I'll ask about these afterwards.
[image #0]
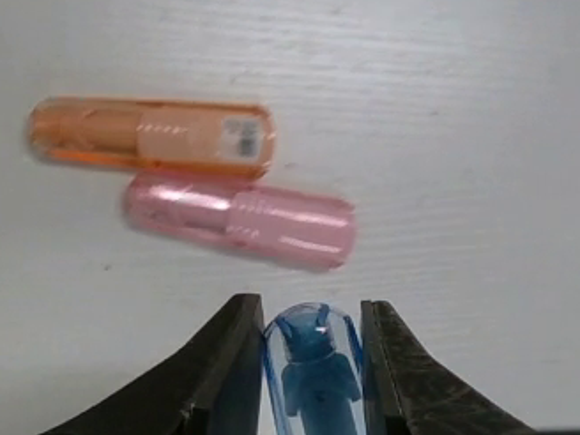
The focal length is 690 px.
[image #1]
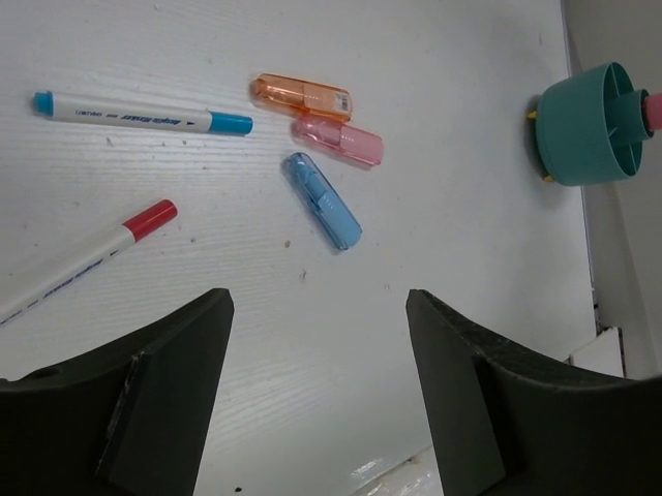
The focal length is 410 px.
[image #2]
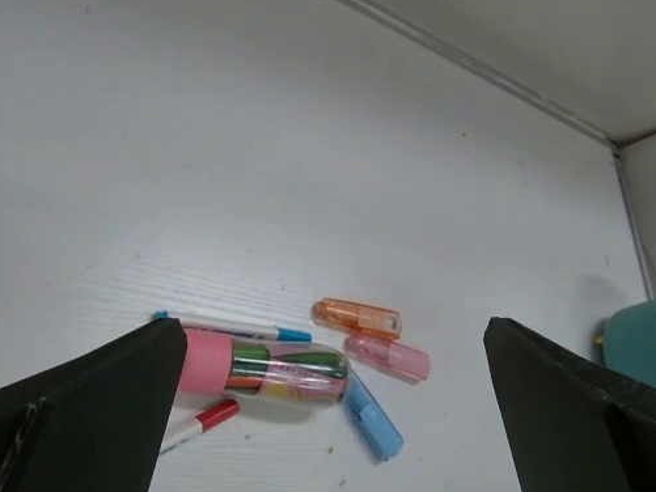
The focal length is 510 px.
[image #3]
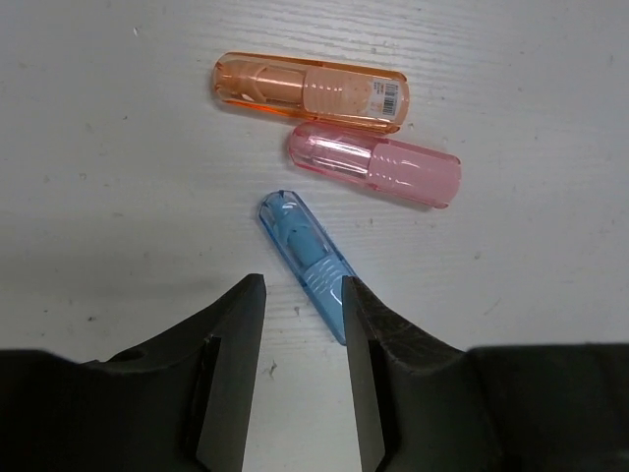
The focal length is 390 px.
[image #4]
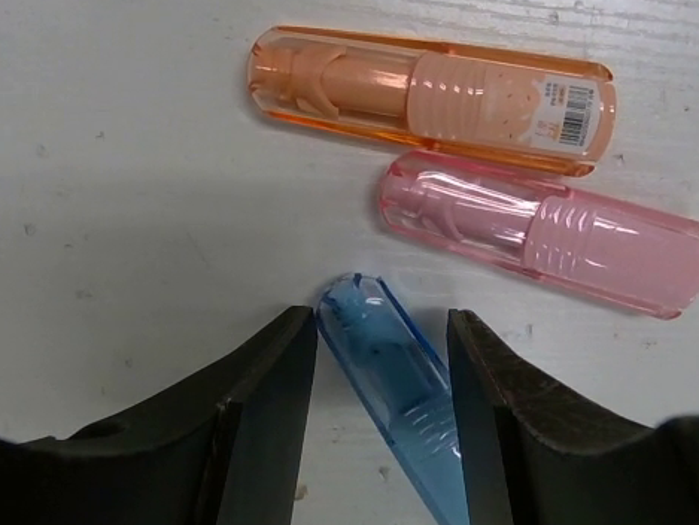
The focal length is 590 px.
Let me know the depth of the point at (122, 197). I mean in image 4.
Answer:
0.147 m
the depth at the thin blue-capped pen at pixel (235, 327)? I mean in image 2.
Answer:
0.386 m
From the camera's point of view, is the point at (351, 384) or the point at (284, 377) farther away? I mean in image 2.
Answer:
The point at (351, 384)
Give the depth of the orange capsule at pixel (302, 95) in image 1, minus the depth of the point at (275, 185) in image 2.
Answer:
-0.160 m
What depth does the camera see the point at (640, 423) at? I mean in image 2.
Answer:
0.069 m
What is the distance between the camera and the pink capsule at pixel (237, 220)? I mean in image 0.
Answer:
0.256 m
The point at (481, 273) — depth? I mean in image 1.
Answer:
0.454 m
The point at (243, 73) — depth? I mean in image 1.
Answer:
0.285 m
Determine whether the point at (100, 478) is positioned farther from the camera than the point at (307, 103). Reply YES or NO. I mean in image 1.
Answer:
NO
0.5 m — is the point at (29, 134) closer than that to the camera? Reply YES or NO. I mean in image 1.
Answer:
YES
